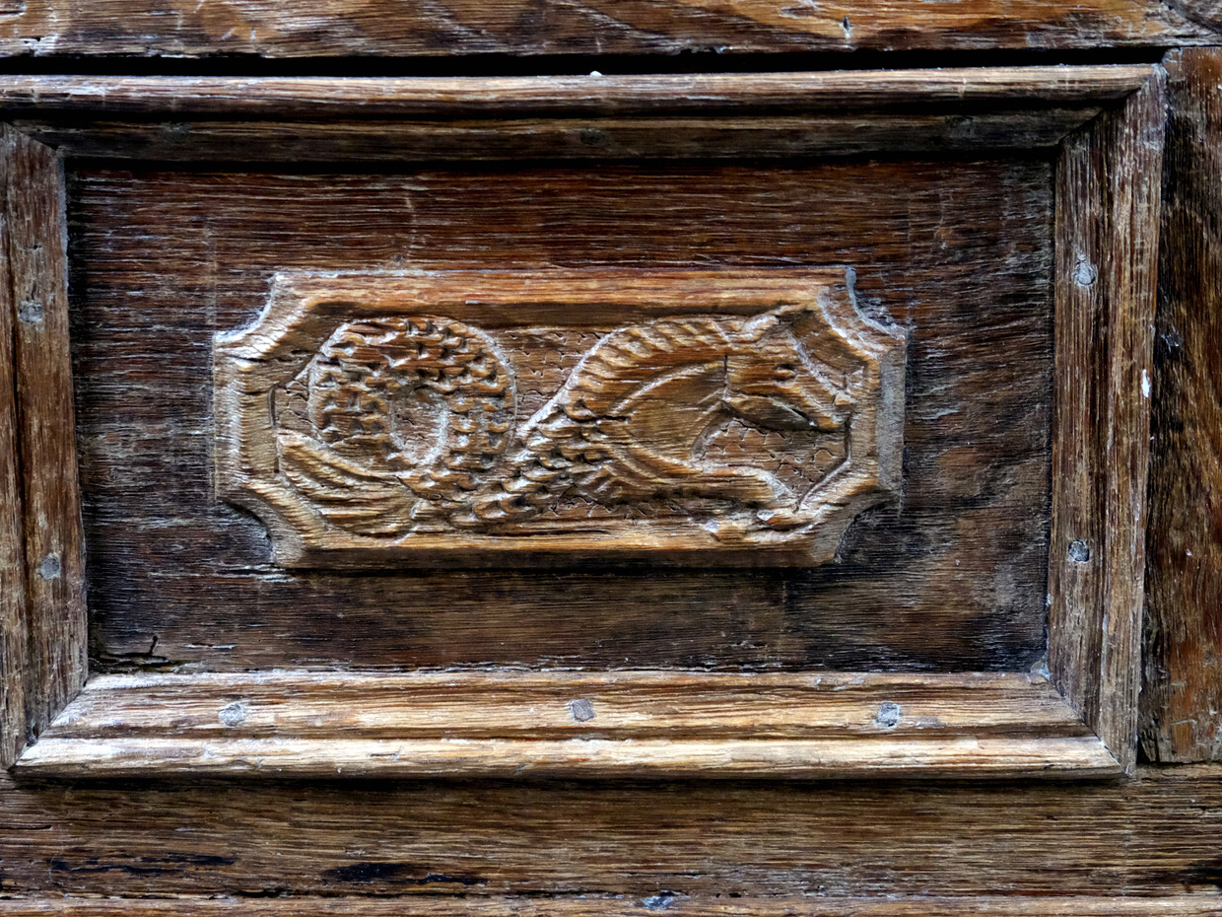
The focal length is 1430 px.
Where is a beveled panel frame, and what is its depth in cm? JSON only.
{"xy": [556, 703], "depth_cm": 55.7}
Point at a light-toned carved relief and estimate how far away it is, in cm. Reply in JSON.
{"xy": [558, 419], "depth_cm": 53.8}
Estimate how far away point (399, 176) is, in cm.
53.1
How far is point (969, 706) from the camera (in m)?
0.550
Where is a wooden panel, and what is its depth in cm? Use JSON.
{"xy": [559, 330], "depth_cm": 53.7}
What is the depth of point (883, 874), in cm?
56.5
